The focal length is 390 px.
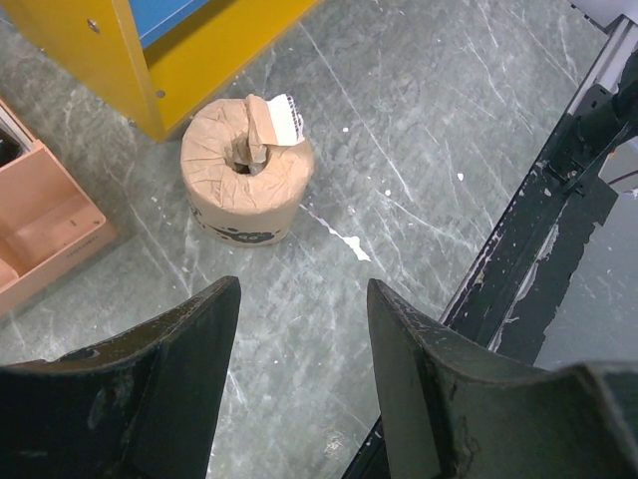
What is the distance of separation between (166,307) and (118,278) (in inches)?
2.18

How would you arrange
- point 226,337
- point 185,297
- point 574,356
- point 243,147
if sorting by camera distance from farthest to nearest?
point 574,356
point 185,297
point 243,147
point 226,337

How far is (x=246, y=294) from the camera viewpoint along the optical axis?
0.402 meters

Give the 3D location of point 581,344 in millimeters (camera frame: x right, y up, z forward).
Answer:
(318, -124, 466)

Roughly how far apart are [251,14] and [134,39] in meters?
0.249

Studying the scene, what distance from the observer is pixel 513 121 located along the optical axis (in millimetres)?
549

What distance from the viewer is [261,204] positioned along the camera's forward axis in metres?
0.315

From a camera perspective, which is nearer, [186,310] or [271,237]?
[186,310]

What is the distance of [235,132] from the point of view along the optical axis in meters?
0.325

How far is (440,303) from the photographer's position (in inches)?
17.53

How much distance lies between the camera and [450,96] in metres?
0.536

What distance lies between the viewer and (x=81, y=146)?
0.409m

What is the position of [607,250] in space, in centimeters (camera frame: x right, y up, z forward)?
(38.6, -1.2, 51.5)

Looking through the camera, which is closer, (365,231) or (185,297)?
(185,297)

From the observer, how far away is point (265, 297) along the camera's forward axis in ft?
1.330

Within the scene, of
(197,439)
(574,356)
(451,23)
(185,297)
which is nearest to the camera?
(197,439)

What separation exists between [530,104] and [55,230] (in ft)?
2.060

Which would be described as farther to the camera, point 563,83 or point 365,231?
point 563,83

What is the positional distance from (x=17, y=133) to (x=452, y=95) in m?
0.501

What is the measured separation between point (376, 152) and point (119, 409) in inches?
17.91

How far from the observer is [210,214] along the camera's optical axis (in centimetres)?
32.8

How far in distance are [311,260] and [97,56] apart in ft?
0.914

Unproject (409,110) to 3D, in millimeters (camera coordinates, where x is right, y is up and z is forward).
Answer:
(121, 174, 515)
